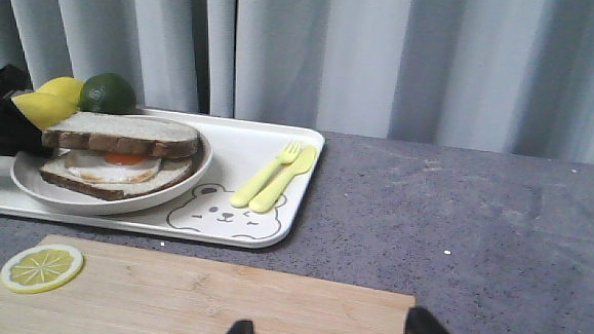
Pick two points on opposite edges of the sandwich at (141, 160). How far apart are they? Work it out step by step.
True size ≈ 15.4 cm
Edges: (56, 152), (194, 165)
Size in pixels = sqrt((194 - 56)^2 + (165 - 152)^2) = 139 px
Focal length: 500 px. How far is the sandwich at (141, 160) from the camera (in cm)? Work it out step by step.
Depth = focal length * true size / size in pixels = 500 * 15.4 / 139 = 55.4 cm
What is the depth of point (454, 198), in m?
0.576
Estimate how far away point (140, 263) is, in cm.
42.2
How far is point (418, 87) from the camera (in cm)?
69.6
